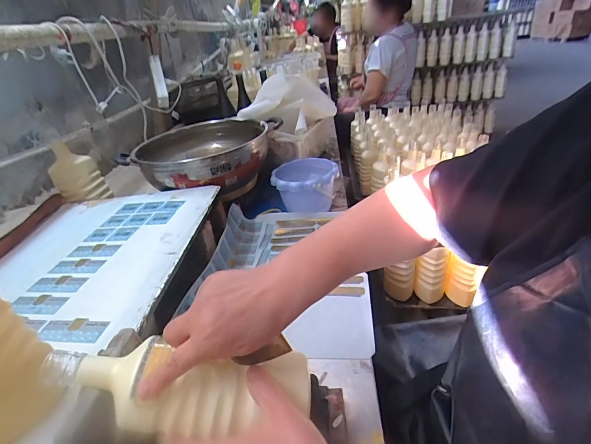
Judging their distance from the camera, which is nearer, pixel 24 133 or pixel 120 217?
pixel 120 217

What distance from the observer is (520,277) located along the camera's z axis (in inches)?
10.54

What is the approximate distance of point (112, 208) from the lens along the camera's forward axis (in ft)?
2.460

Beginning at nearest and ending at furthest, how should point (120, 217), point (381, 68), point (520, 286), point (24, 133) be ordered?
1. point (520, 286)
2. point (120, 217)
3. point (24, 133)
4. point (381, 68)

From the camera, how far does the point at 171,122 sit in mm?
2043

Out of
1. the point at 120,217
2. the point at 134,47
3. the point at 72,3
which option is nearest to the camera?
the point at 120,217

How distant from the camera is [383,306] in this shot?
2.967 ft

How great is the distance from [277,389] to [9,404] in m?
0.238

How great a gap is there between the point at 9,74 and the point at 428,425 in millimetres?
1277

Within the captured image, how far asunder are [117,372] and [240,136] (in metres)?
0.770

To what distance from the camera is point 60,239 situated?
66.5 cm

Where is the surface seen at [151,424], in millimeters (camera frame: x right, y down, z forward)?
(-128, 181, 308)

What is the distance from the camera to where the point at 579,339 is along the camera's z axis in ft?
0.664

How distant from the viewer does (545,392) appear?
21.4 centimetres

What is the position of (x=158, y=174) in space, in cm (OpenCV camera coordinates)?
(-30.8, -10.6, 77.4)

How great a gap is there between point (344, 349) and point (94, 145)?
128.6 cm

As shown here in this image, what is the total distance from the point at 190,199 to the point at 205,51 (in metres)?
2.138

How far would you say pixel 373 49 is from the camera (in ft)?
6.434

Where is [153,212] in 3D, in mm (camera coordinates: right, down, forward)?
(-287, -19, 695)

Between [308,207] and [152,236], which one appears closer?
[152,236]

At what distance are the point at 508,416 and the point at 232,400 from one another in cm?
21.5

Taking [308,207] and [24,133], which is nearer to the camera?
[308,207]

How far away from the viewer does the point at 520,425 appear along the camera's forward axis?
9.02 inches
